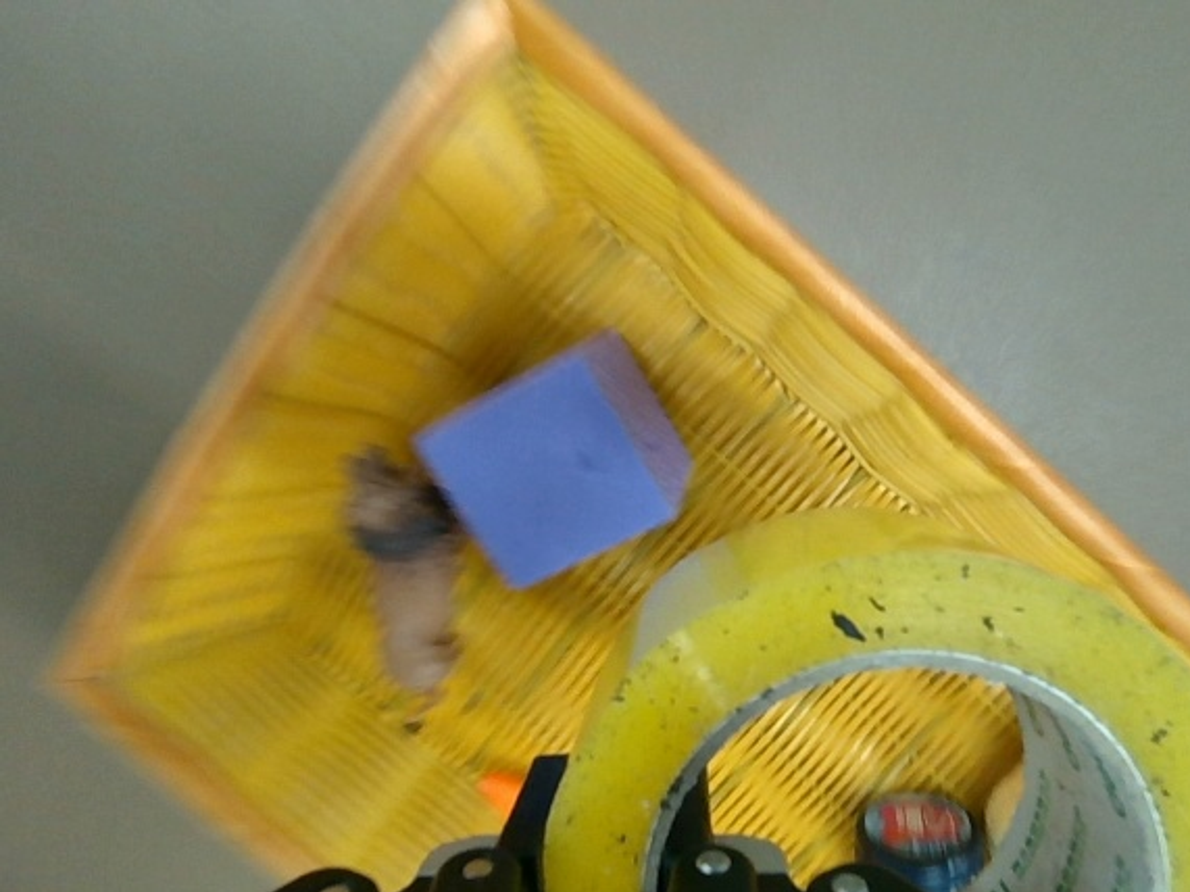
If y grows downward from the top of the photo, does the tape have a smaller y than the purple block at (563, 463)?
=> no
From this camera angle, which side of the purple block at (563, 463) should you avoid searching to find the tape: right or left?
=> left
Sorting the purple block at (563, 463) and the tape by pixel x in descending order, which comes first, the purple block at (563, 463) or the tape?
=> the tape
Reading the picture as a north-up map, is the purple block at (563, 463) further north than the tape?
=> yes
